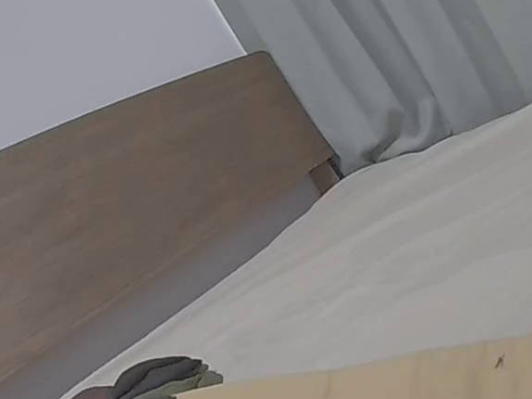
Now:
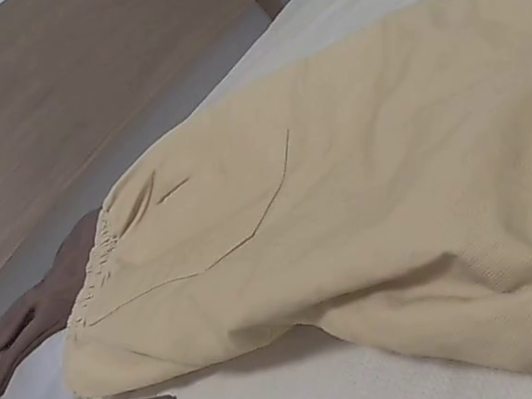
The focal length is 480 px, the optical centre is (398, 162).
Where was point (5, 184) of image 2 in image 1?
[18, 306]
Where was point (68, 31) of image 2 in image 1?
[117, 169]
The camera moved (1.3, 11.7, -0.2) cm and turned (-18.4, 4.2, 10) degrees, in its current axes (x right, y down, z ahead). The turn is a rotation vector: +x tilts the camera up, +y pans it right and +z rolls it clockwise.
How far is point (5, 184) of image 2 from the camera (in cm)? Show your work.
Match in image 1: (18, 306)
Lens distortion: too large to triangulate
Estimated depth: about 75.8 cm
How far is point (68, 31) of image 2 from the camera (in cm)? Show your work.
Match in image 1: (117, 169)
Lens distortion: too large to triangulate
Estimated depth: about 91.4 cm
